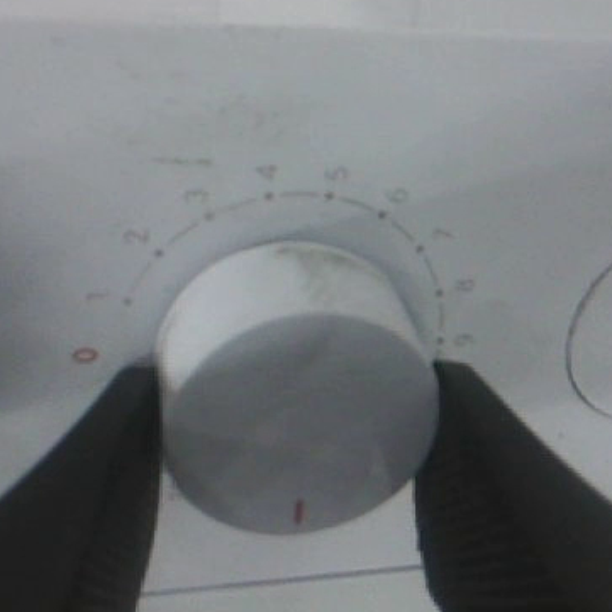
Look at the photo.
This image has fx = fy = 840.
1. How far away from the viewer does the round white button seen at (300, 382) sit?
105mm from the camera.
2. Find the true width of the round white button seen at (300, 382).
Somewhere near 34mm.
